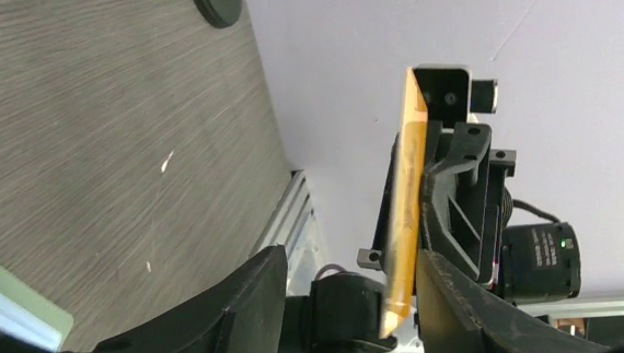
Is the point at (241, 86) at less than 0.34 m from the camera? no
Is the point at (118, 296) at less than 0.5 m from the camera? yes
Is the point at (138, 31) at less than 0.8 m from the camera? yes
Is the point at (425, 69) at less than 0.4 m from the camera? yes
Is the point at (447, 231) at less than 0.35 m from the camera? yes
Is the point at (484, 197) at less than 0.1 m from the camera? no
